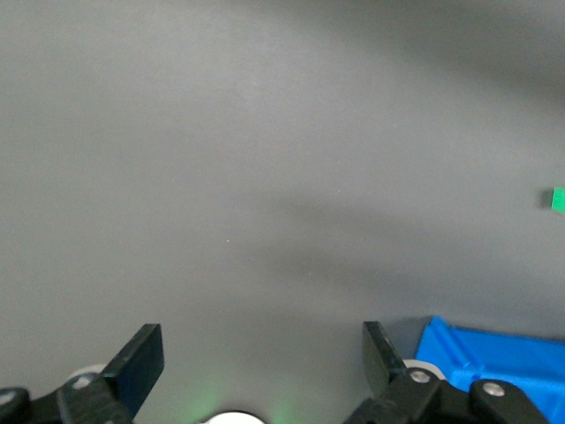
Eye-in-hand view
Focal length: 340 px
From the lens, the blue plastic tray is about 20.8 inches away.
